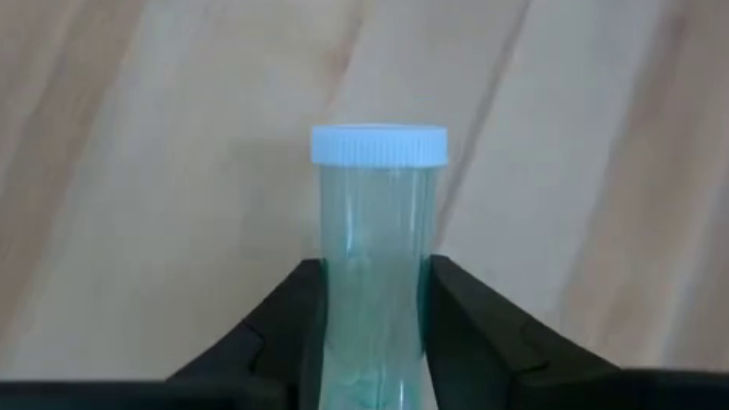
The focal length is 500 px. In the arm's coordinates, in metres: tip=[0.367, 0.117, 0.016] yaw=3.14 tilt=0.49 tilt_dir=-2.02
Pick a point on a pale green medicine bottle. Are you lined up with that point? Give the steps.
Pale green medicine bottle: at (378, 285)
Where the gripper would land: (368, 278)
Error right in the image ≈ -0.002 m
Error up in the image ≈ -0.001 m
Image right, in the arm's axes = (cos(yaw), sin(yaw)) = (cos(3.14), sin(3.14)) = (-1.000, 0.002)
Image up, in the arm's axes = (-sin(yaw), cos(yaw)) = (-0.002, -1.000)
Move = error right × image right + error up × image up = -0.002 × (-1.000, 0.002) + (-0.001) × (-0.002, -1.000) = (0.002, 0.001) m
New position = tip + move = (0.367, 0.117) + (0.002, 0.001) = (0.369, 0.118) m
Length of the move = √(0.002² + 0.001²) = 0.002 m
Lined up (within 0.02 m)? 0.002 < 0.02, so yes
